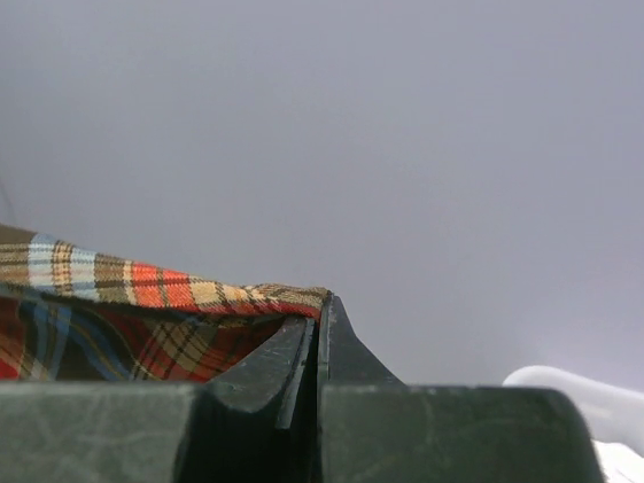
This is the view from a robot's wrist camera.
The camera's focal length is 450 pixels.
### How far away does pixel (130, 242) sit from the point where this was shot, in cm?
approx. 78.5 centimetres

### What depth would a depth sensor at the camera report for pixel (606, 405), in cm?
approx. 60.7 centimetres

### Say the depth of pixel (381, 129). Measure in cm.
approx. 51.9 centimetres

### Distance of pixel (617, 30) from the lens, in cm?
approx. 39.4 centimetres

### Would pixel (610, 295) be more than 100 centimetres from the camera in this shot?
no

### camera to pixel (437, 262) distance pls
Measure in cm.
approx. 59.1 centimetres

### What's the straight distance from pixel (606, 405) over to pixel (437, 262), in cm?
approx. 31.8 centimetres

